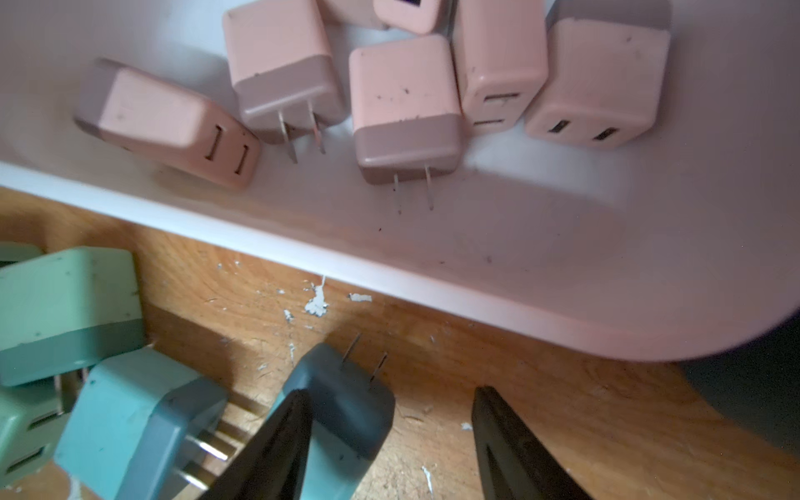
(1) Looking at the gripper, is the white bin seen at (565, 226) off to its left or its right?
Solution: It's right for the white bin.
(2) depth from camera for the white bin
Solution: 12.5 cm.
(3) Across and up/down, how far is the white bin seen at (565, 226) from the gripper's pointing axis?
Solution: The gripper should go 7.7 cm right and 3.9 cm up.
